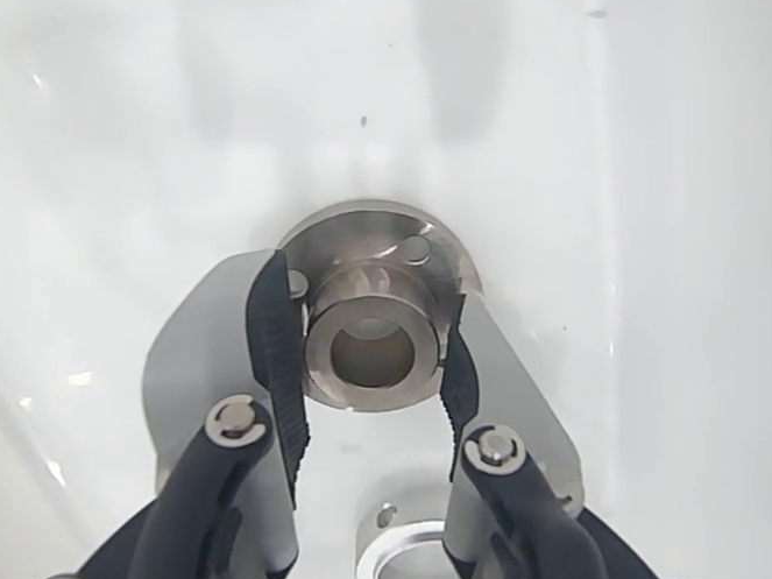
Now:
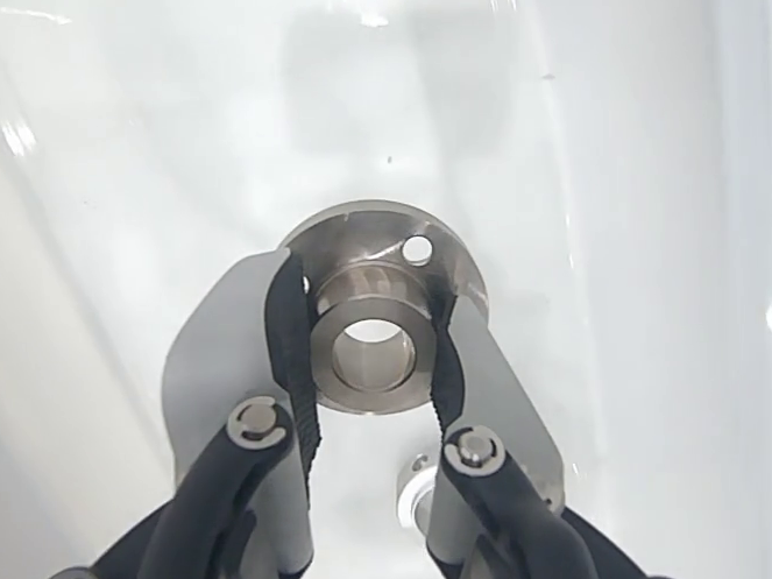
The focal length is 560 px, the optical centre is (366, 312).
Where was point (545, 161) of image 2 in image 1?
[582, 136]
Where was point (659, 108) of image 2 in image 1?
[743, 72]
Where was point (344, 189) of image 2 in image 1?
[298, 160]
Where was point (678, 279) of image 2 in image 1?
[733, 302]
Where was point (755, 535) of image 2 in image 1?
out of view
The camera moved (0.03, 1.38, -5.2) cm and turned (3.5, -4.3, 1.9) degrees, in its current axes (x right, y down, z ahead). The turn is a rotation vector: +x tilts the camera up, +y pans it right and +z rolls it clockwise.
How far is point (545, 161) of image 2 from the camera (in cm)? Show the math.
Match in image 1: (582, 136)
Lens distortion: small
With the camera's turn undone = (582, 136) rotated by (-3.5, 4.3, -1.9) degrees = (622, 160)
Parallax in x = 622 - 545 = 77 px
Pixels from centre = 622 - 366 = 256 px
Depth = (focal length × move right - pixels from centre × move ahead) / parallax = (560 × 0.03 - 256 × (-5.2)) / 77 = (16.8 - (-1331.2)) / 77 = 1348 / 77 = 17.5 cm
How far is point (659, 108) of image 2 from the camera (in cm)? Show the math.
Match in image 1: (743, 72)
Lens distortion: too large to triangulate
Depth ≈ 16.7 cm
